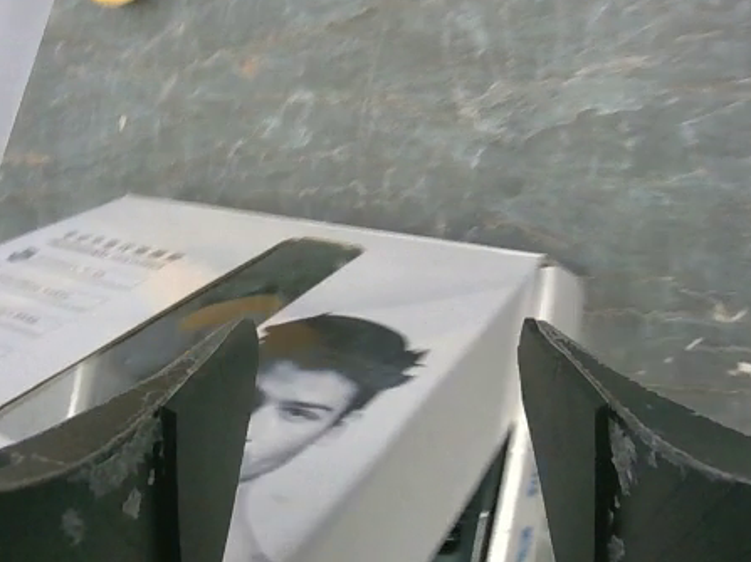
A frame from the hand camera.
- Robot, is the box at x=390, y=406 under 10 centimeters from your finger tips? Reply YES or NO.
= YES
